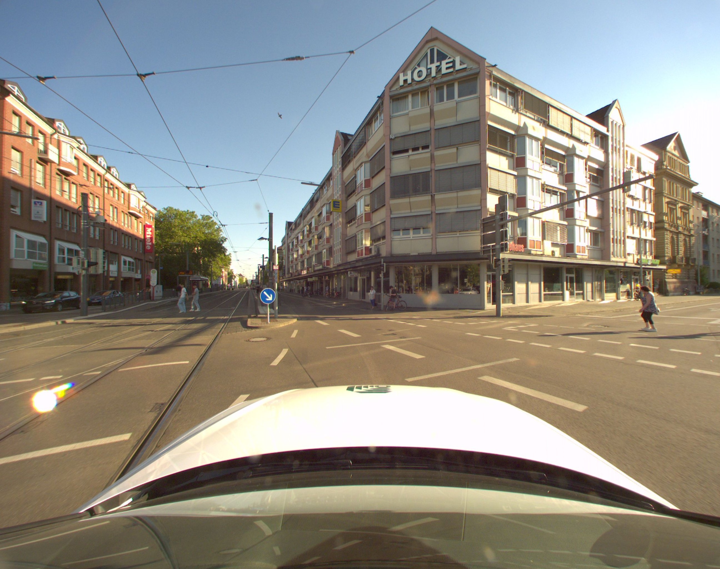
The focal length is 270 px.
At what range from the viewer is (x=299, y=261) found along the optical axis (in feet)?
185

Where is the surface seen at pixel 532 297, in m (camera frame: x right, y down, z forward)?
(12.93, 1.12, 20.81)

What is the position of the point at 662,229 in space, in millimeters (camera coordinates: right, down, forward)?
(37703, -6712, 34087)

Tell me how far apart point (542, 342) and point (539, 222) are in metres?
18.2

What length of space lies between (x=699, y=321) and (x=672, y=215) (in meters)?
37.0

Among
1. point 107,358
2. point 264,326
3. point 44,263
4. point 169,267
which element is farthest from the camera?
point 169,267

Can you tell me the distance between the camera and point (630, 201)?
28.7m

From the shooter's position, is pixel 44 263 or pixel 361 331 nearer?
pixel 361 331

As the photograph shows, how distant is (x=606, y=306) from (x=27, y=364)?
91.7 ft

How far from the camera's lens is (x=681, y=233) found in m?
36.3

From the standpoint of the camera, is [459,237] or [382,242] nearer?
[459,237]

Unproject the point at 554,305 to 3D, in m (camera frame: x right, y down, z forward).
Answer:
(14.18, 1.65, 20.15)

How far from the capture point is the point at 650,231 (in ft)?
102

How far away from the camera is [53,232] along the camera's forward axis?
26.3 metres

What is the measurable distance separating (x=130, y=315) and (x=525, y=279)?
25.5 m

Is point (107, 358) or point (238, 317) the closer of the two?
point (107, 358)

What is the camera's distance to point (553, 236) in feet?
73.2

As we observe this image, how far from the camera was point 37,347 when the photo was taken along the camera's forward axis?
6897mm

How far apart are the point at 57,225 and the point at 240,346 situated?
35623mm

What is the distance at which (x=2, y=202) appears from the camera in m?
21.0

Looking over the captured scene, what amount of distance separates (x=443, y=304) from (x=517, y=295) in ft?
18.6

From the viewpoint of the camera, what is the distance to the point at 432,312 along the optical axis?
16.0 m

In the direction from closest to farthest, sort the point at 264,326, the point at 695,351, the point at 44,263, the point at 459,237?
the point at 695,351, the point at 264,326, the point at 459,237, the point at 44,263
